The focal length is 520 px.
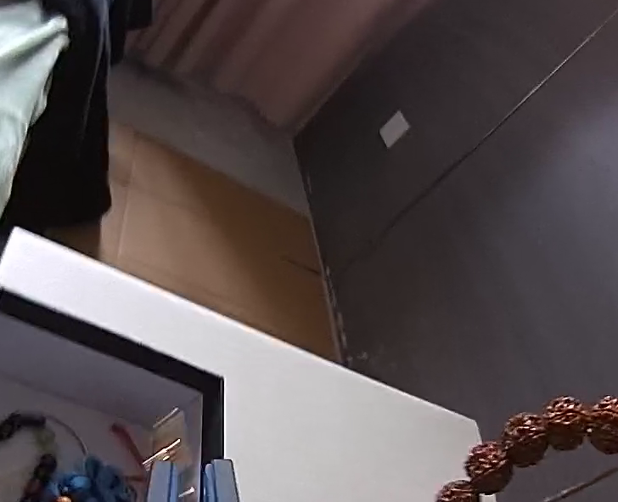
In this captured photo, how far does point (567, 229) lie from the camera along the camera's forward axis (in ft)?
2.867

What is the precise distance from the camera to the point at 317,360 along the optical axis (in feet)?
1.221

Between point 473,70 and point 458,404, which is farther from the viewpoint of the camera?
point 473,70

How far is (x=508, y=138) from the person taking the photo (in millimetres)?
1069

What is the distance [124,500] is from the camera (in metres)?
0.185

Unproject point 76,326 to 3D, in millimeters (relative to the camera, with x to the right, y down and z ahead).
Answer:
(-89, 28, 186)

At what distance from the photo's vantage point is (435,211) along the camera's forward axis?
115.9 centimetres

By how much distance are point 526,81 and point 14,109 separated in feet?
3.508

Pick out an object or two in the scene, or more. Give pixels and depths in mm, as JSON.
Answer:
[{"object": "dark wardrobe", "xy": [609, 175], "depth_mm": 841}, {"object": "black jewelry box", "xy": [99, 345], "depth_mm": 192}]

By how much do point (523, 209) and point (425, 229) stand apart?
25.2cm

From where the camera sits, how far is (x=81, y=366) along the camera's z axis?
19.8 cm

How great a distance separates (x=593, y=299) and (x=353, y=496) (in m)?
0.657

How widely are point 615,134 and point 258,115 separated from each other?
1.146 meters

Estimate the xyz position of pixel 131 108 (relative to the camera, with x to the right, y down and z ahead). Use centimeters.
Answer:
(-45.4, -39.4, 130.9)

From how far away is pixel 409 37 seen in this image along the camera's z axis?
4.910ft

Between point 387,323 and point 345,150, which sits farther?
point 345,150

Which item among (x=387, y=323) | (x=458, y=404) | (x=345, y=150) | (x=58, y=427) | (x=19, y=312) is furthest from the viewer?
(x=345, y=150)

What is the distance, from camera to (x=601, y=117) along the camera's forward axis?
893 millimetres
